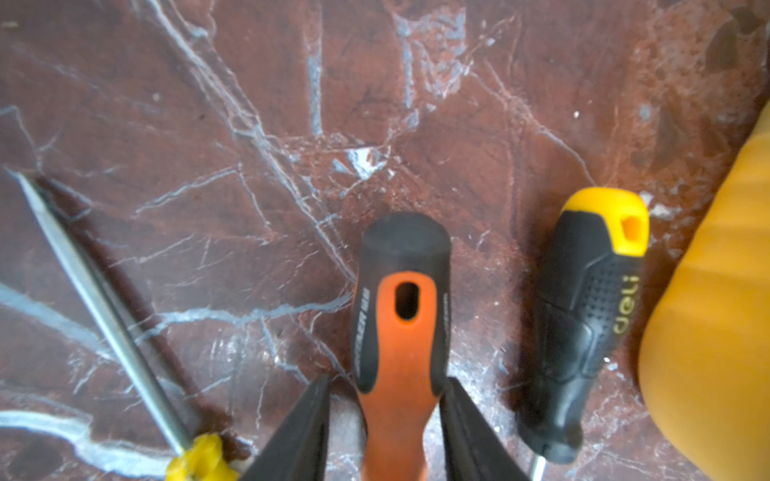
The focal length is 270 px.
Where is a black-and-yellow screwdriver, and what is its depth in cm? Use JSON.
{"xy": [584, 333], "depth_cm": 8.2}
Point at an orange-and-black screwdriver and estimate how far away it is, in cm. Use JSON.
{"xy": [402, 325], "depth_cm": 6.7}
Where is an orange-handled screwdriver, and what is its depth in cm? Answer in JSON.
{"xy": [400, 354], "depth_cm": 6.8}
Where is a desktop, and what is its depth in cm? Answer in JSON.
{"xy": [187, 104], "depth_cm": 8.3}
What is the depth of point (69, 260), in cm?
8.0
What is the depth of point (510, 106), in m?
0.094
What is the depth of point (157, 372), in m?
0.093
